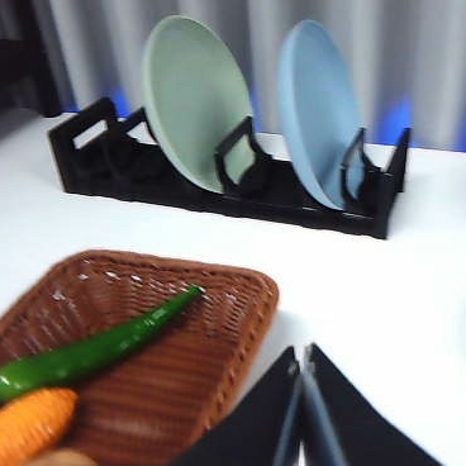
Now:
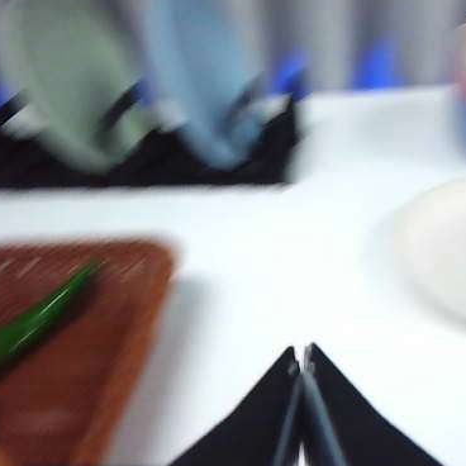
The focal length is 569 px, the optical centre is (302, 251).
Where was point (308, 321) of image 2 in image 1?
[392, 381]
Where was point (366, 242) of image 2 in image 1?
[458, 309]
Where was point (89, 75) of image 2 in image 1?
[210, 102]
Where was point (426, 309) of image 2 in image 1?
out of view
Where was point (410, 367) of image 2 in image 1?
out of view
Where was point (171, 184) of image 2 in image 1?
[269, 217]
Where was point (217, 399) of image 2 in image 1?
hidden
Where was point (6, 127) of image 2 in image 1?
[125, 139]
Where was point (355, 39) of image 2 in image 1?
out of view
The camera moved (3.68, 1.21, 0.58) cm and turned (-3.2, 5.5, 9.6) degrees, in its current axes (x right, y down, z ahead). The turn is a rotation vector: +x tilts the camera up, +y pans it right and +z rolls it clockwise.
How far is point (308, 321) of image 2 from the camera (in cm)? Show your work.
Match in image 1: (392, 381)
Lens distortion: small
Without the rotation = (392, 381) rotated by (3.2, -5.5, -9.6) degrees = (354, 335)
Shift in x = 354 − 308 = 46 px
Pixels from centre = 354 − 302 = 52 px
Depth = (focal length × move right − pixels from centre × move ahead) / shift = (569 × 3.68 − 52 × 0.58) / 46 = (2093.92 − 30.16) / 46 = 2063.76 / 46 = 44.9 cm
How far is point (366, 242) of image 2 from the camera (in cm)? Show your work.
Match in image 1: (458, 309)
Lens distortion: small
Without the rotation = (458, 309) rotated by (3.2, -5.5, -9.6) degrees = (405, 255)
Shift in x = 405 − 366 = 39 px
Pixels from centre = 405 − 302 = 103 px
Depth = (focal length × move right − pixels from centre × move ahead) / shift = (569 × 3.68 − 103 × 0.58) / 39 = (2093.92 − 59.74) / 39 = 2034.18 / 39 = 52.2 cm
